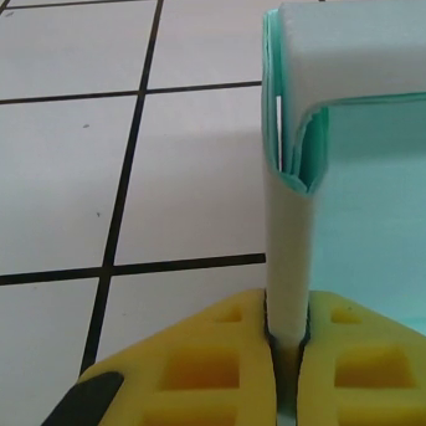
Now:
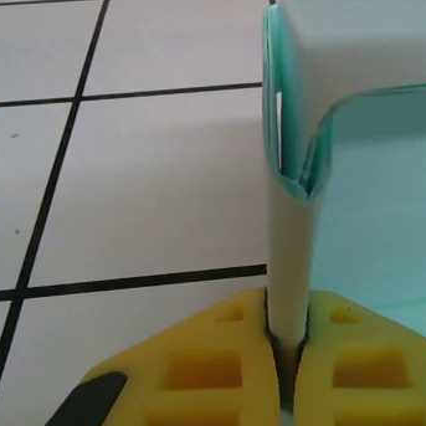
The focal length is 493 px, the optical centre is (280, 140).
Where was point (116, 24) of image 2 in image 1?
[171, 22]
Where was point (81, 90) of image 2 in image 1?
[145, 83]
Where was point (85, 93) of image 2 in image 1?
[149, 87]
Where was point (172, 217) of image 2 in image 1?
[243, 202]
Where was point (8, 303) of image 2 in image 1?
[96, 280]
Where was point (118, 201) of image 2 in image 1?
[190, 187]
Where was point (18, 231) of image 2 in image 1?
[98, 213]
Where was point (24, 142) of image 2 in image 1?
[95, 131]
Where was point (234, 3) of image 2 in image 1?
[284, 2]
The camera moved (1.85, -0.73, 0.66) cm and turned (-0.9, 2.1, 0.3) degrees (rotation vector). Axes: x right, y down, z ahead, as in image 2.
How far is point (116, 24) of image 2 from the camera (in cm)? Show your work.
Match in image 1: (171, 22)
Lens distortion: small
Corrected for the turn = (171, 22) rotated by (0.9, -2.1, -0.3) degrees = (151, 13)
Shift in x = 151 - 116 = 35 px
Pixels from centre = 151 - 280 = -129 px
Depth = (focal length * move right - pixels from centre * move ahead) / shift = (493 * 1.85 - (-129) * 0.66) / 35 = (912.05 - (-85.14)) / 35 = 997.19 / 35 = 28.5 cm
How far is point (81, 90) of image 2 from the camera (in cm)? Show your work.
Match in image 1: (145, 83)
Lens distortion: small
Corrected for the turn = (145, 83) rotated by (0.9, -2.1, -0.3) degrees = (125, 75)
Shift in x = 125 - 81 = 44 px
Pixels from centre = 125 - 280 = -155 px
Depth = (focal length * move right - pixels from centre * move ahead) / shift = (493 * 1.85 - (-155) * 0.66) / 44 = (912.05 - (-102.3)) / 44 = 1014.35 / 44 = 23.1 cm
